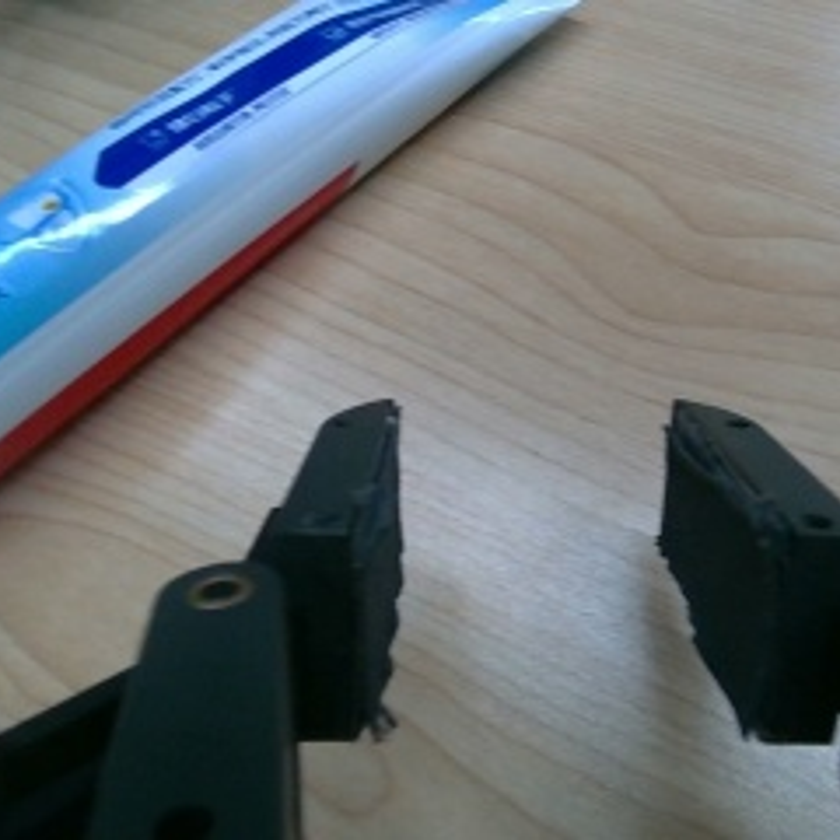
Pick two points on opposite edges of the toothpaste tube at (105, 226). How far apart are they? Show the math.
Actual size ≈ 3.6 cm
Endpoints: (61, 160), (174, 328)
Apparent size = sqrt((174 - 61)^2 + (328 - 160)^2) = 202 px
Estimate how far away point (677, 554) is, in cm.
10.8
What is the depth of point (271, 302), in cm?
16.1
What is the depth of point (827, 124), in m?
0.167
